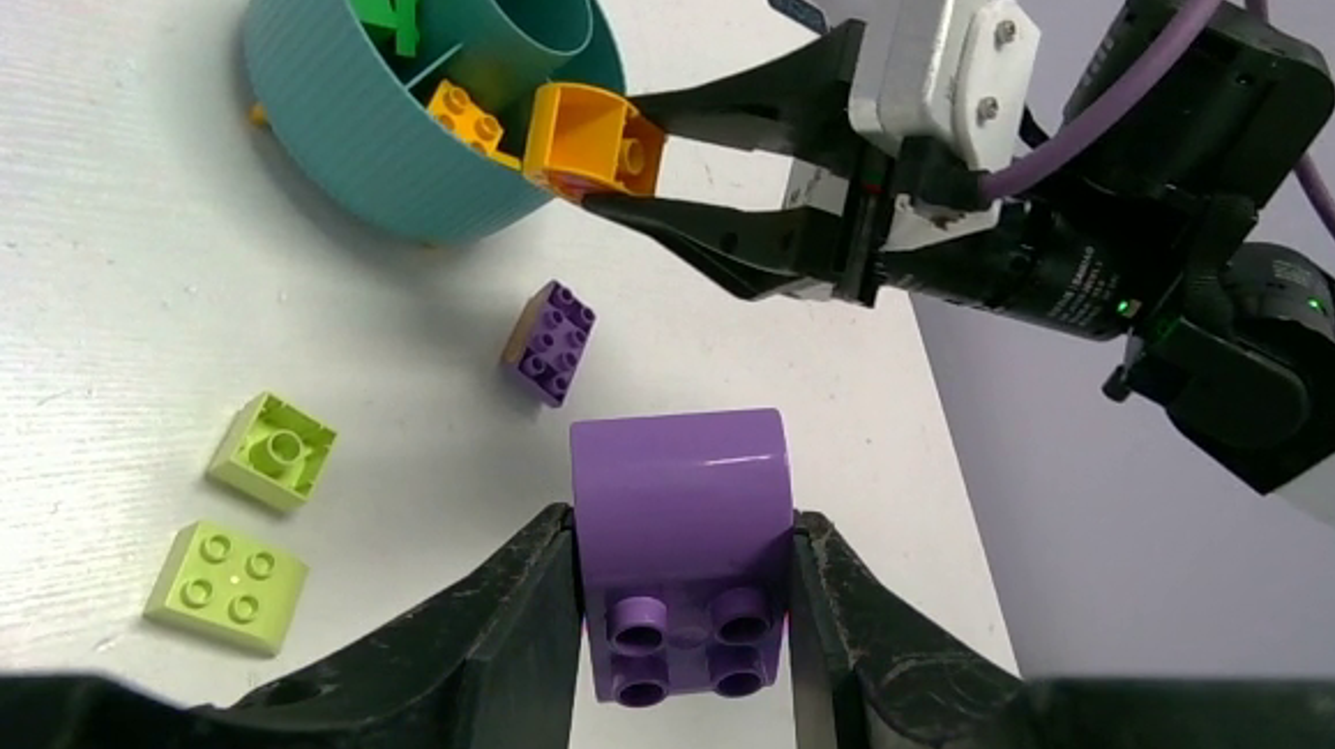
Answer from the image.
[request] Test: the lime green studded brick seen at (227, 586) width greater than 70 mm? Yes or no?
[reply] No.
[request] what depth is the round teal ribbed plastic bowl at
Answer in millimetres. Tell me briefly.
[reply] 344 mm or so.
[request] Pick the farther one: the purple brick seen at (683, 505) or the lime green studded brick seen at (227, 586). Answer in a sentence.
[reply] The lime green studded brick is further away.
